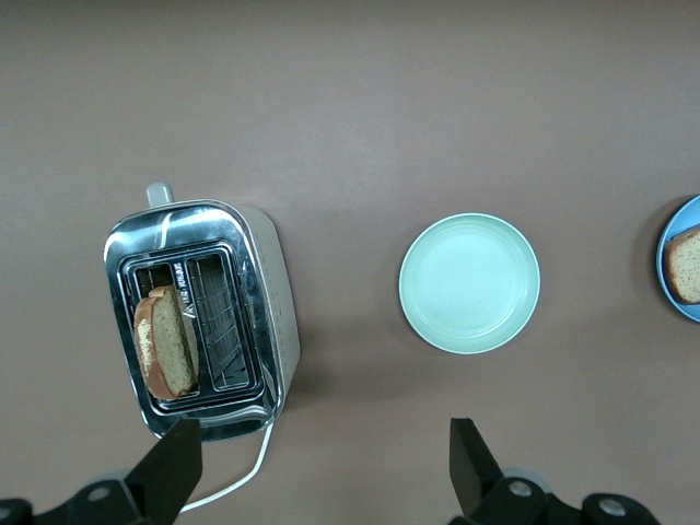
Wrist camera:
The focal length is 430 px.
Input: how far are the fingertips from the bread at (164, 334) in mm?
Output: 289
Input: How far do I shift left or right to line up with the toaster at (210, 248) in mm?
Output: 131 left
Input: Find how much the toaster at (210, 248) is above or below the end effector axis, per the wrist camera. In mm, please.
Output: 58 up
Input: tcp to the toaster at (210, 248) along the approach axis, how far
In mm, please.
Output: 258
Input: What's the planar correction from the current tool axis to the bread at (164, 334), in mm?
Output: 169 left / 22 down
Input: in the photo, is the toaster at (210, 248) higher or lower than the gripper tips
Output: higher
